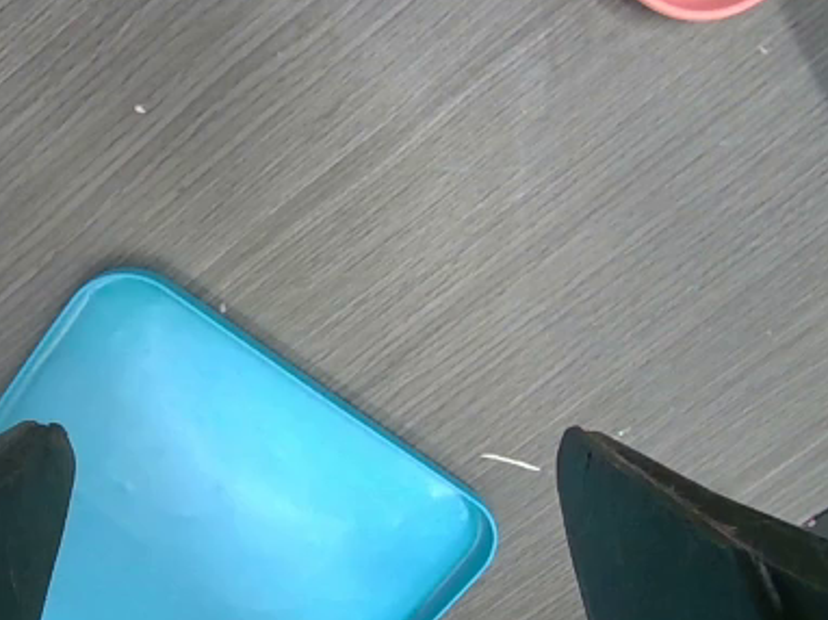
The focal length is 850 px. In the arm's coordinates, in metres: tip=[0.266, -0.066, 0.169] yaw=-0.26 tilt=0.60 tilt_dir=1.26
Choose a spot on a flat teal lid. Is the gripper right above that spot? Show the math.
Flat teal lid: pixel (243, 614)
Going straight down, the gripper lands at: (301, 266)
Gap right in the picture ≈ -0.024 m
Gap up in the picture ≈ -0.142 m
Picture right, in the arm's axes = (cos(yaw), sin(yaw)) = (cos(-0.26), sin(-0.26)) = (0.966, -0.257)
Picture up, in the arm's axes = (-sin(yaw), cos(yaw)) = (0.257, 0.966)
Move = gap right × picture right + gap up × picture up = -0.024 × (0.966, -0.257) + (-0.142) × (0.257, 0.966) = (-0.060, -0.131) m
Target = tip + move = (0.266, -0.066) + (-0.060, -0.131) = (0.206, -0.197) m
Length of the move = √((-0.060)² + (-0.131)²) = 0.144 m
Lined up (within 0.02 m)? 0.144 ≥ 0.02, so no
